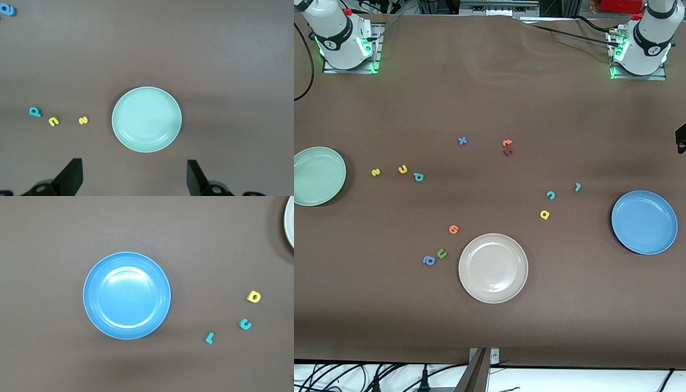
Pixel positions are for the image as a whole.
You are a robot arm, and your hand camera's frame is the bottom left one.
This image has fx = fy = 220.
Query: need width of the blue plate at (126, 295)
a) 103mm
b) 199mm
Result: b)
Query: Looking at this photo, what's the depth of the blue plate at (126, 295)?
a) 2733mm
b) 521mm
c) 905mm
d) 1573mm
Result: b)
